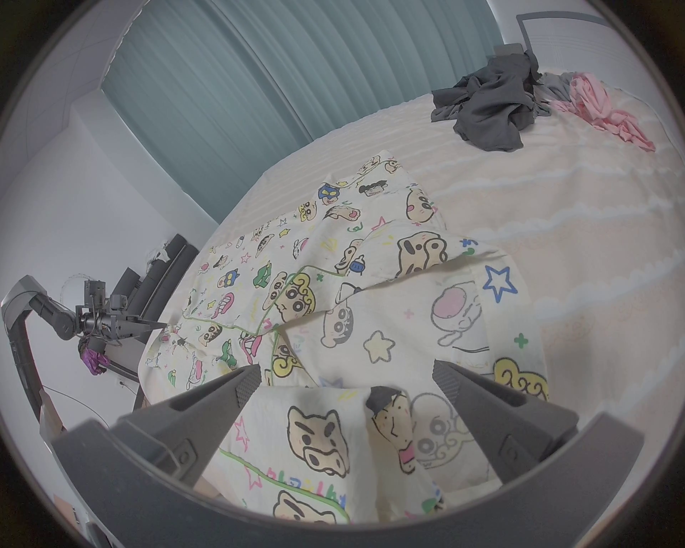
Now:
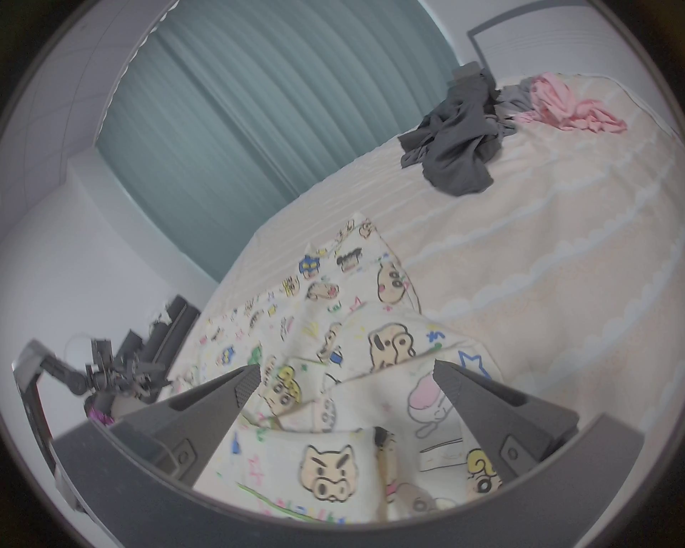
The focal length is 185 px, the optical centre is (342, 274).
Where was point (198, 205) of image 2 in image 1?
[206, 143]
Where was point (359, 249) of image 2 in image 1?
[383, 181]
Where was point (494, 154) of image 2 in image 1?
[526, 126]
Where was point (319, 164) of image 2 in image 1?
[339, 113]
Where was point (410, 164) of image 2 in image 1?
[440, 119]
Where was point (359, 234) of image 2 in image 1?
[384, 168]
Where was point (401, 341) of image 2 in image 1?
[434, 245]
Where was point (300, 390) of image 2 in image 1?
[314, 298]
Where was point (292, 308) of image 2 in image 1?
[307, 230]
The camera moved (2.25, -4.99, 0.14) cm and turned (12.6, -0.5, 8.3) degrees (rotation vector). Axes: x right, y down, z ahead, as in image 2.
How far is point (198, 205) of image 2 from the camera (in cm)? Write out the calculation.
Match in image 1: (206, 143)
Lens distortion: too large to triangulate
Depth by eye ≈ 150.4 cm
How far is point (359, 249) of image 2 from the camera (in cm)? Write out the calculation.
Match in image 1: (383, 181)
Lens distortion: too large to triangulate
Depth by eye ≈ 27.5 cm
